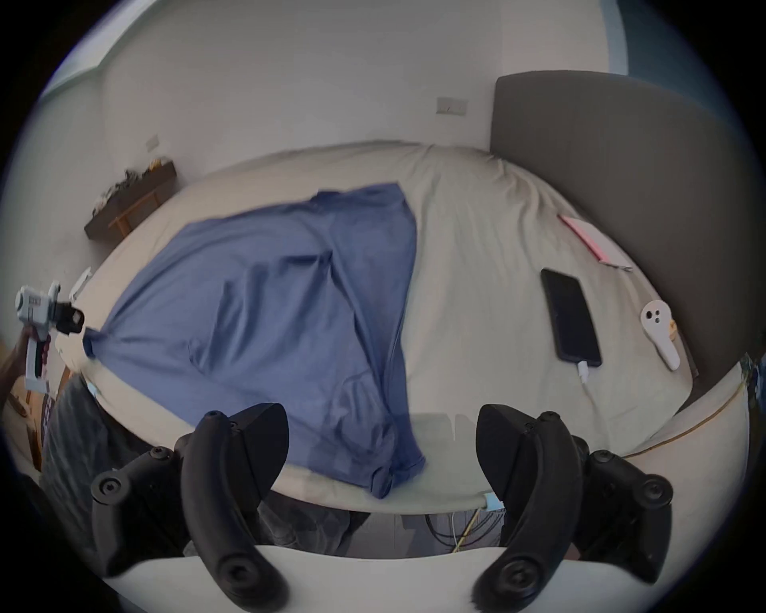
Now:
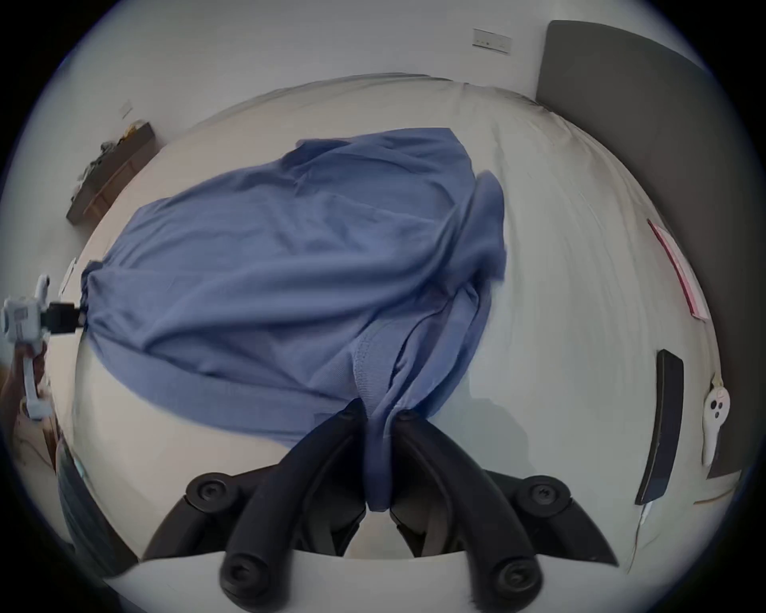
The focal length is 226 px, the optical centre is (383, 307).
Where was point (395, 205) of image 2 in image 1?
[366, 218]
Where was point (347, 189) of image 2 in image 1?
[344, 213]
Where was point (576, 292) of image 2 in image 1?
[457, 244]
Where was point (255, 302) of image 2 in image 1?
[302, 248]
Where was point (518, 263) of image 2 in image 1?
[422, 235]
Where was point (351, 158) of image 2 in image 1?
[346, 199]
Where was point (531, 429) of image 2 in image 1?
[424, 284]
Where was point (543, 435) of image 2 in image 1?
[432, 287]
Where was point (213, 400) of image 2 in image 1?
[275, 283]
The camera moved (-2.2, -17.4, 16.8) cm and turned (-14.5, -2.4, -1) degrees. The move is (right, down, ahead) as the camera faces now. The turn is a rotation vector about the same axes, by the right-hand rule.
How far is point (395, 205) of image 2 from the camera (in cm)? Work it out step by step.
Match in image 1: (366, 218)
Lens distortion: small
Without the rotation = (366, 218) rotated by (14.5, 2.4, 1) degrees = (376, 143)
Disparity in y = 143 − 205 = -62 px
Pixels from centre = 143 − 307 = -164 px
Depth = (focal length × move down − pixels from centre × move ahead) / disparity = (226 × (-17.4) − (-164) × 16.8) / (-62) = (-3932.4 − (-2755.2)) / (-62) = -1177.2 / (-62) = 19.0 cm
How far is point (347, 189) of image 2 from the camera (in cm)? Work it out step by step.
Match in image 1: (344, 213)
Lens distortion: too large to triangulate
Depth by eye ≈ 19.6 cm
